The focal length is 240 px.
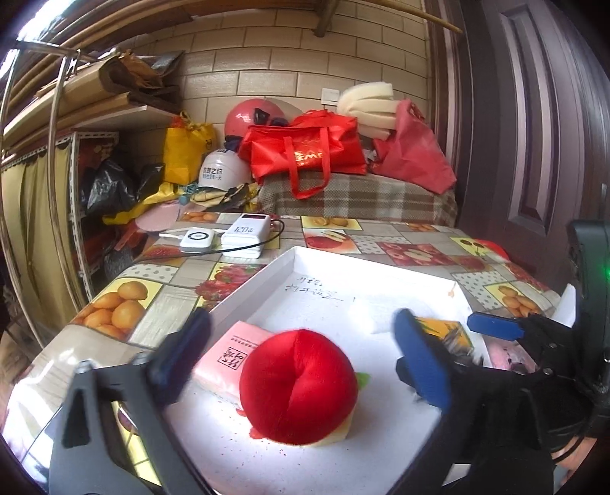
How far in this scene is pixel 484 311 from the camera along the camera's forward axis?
0.28m

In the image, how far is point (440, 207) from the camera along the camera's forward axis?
0.72 m

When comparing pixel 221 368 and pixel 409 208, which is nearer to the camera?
pixel 221 368

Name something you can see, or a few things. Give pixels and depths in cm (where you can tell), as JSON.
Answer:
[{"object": "red plush apple", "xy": [299, 387]}, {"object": "pink tissue pack", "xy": [229, 352], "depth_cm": 16.1}, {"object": "white tray", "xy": [252, 293], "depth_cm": 25.2}, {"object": "pale yellow sponge block", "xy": [336, 432]}]

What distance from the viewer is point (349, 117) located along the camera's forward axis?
700mm

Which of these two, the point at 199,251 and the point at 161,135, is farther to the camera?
the point at 161,135

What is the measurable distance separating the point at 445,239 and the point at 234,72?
109.8cm

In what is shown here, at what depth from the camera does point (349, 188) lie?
74.2cm

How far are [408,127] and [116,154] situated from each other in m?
1.16

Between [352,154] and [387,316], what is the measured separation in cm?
60.1

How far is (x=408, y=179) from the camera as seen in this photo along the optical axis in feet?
2.41

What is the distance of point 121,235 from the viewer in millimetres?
778

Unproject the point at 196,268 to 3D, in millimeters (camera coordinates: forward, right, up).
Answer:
(338, -162, -30)

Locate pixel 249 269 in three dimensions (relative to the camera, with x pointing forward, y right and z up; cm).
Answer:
(35.9, -8.2, -3.1)

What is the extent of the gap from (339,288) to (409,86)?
116.8 cm

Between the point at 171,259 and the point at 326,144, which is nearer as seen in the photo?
the point at 171,259

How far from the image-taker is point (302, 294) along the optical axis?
0.981 feet

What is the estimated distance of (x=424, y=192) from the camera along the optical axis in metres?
0.72
